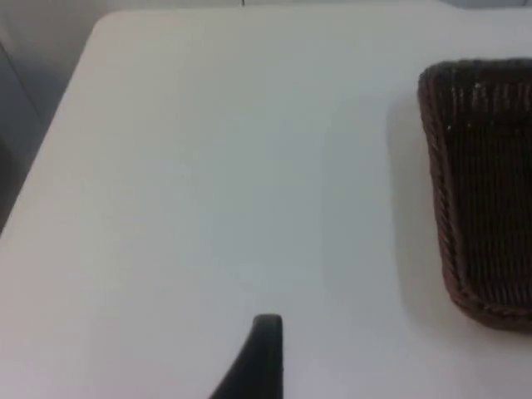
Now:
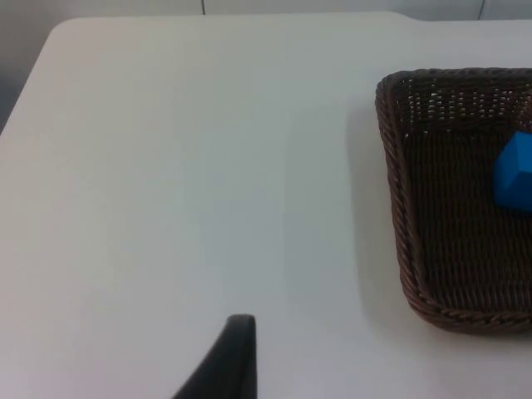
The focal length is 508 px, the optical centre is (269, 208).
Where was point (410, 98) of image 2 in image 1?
[453, 89]
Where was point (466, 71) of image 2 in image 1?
[512, 63]
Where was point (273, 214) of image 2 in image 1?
[312, 207]
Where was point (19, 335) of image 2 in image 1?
[67, 321]
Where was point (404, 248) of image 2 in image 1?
[446, 243]
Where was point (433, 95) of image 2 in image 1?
[477, 86]
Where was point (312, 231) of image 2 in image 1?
[350, 224]
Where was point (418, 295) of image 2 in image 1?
[460, 290]
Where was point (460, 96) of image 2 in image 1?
[505, 88]
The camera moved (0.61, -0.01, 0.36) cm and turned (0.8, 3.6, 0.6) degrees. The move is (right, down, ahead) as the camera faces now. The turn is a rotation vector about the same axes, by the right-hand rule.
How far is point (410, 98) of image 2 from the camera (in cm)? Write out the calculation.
Match in image 1: (453, 89)
Lens distortion: small
Without the rotation = (453, 89) rotated by (-0.8, -3.6, -0.6) degrees = (416, 97)
Shift in x = 416 - 410 = 6 px, too small to triangulate
Estimated depth ~ 53.9 cm
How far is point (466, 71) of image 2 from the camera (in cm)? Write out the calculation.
Match in image 1: (512, 63)
Lens distortion: small
Without the rotation = (512, 63) rotated by (-0.8, -3.6, -0.6) degrees = (472, 72)
Shift in x = 472 - 466 = 6 px, too small to triangulate
Estimated depth ~ 53.0 cm
